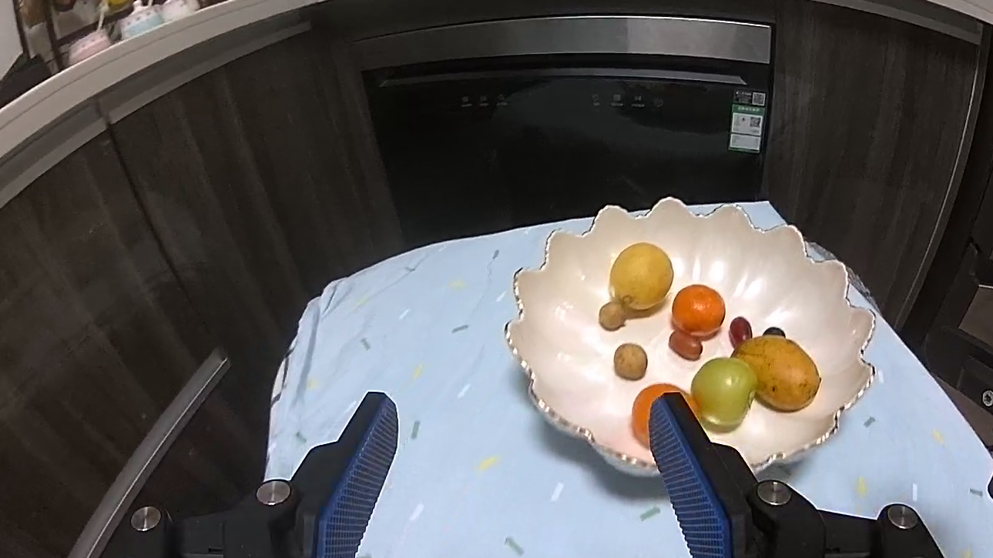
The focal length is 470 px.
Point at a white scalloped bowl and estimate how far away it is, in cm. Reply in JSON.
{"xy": [766, 274], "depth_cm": 38.9}
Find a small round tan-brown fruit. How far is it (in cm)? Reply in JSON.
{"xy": [629, 358], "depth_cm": 34.6}
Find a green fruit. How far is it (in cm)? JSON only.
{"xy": [722, 385], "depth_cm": 28.8}
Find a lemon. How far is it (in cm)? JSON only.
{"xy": [642, 274], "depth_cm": 38.1}
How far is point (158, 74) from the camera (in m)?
0.36
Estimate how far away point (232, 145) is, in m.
0.49
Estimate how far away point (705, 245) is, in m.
0.42
